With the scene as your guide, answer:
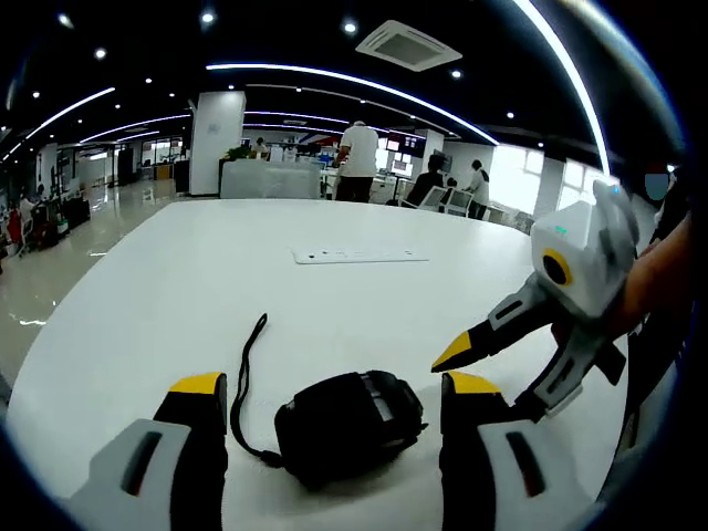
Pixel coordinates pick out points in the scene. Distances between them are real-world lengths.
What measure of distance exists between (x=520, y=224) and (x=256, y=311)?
578.1cm

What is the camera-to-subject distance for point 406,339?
0.259m

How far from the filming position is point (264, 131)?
17.001 ft

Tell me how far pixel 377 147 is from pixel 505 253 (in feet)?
7.657

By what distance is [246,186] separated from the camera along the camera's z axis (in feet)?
2.915

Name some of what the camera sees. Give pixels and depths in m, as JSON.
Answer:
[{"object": "tape measure", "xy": [349, 425], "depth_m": 0.081}]

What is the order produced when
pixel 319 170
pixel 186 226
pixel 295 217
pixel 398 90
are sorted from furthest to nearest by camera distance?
1. pixel 398 90
2. pixel 319 170
3. pixel 295 217
4. pixel 186 226

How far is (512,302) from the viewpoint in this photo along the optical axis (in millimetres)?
157

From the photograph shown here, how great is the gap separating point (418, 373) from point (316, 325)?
0.415ft

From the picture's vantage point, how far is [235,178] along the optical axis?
0.864 meters

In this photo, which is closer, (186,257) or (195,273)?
(195,273)

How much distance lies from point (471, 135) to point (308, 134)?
15.008 feet

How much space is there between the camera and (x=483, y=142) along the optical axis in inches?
196.44

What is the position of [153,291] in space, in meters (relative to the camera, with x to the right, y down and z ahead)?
(-0.275, 0.034, 0.252)

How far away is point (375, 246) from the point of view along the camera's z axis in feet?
1.758

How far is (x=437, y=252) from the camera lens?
568 millimetres

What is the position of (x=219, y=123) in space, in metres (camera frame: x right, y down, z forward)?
(-2.672, -3.148, 3.786)

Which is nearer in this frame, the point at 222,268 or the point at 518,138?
the point at 222,268
